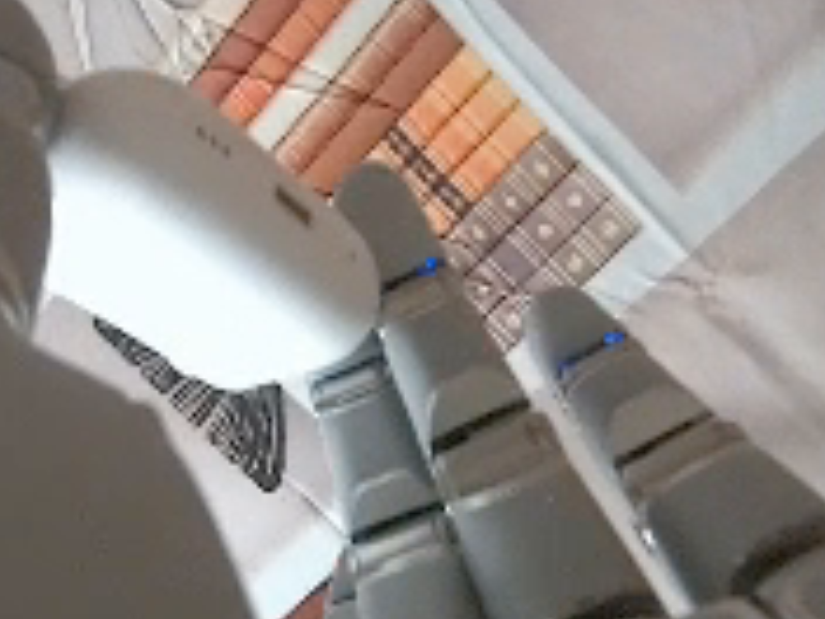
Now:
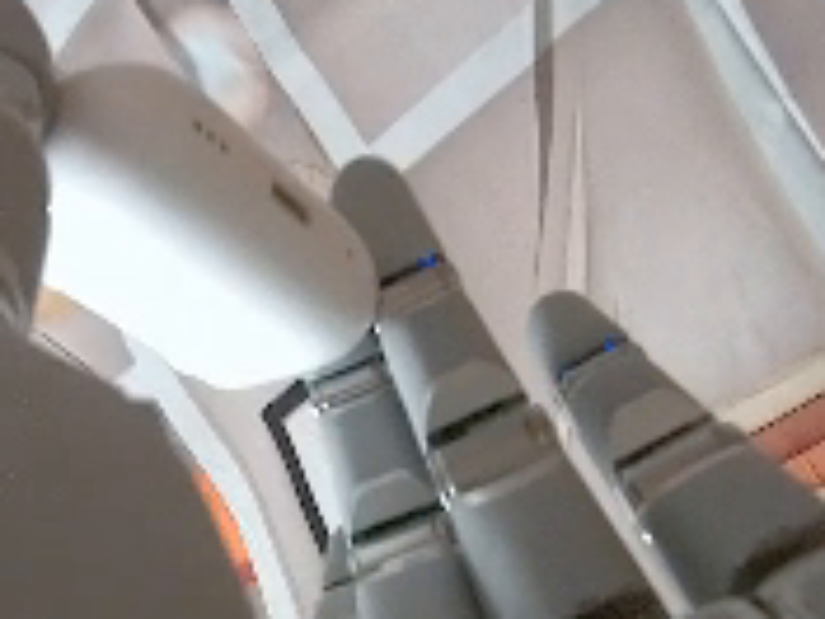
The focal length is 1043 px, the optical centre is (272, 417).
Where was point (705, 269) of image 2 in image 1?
out of view
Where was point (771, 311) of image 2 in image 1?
out of view
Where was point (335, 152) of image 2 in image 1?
out of view
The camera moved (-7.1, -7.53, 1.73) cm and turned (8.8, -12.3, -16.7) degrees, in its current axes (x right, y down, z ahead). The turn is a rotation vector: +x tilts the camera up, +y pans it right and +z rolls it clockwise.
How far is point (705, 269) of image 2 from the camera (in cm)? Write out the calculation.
Match in image 1: out of view, so can't triangulate
Depth: about 39.9 cm
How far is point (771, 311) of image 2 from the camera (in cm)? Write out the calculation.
Match in image 1: out of view, so can't triangulate
Depth: about 38.9 cm
